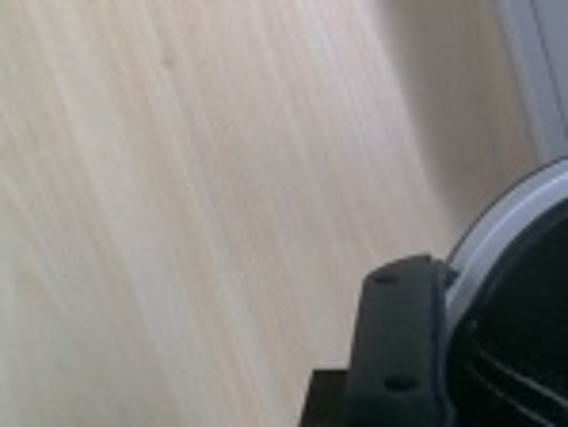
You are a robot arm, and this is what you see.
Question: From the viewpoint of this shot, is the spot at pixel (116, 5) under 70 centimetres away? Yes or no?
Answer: yes

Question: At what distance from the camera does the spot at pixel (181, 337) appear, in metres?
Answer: 0.334 metres

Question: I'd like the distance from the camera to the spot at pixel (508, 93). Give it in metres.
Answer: 0.323 metres

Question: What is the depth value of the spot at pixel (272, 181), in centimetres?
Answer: 32.9 centimetres

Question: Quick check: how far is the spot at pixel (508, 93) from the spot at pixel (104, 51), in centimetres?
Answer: 15.4 centimetres

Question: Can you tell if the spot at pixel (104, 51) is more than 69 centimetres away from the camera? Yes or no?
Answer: no

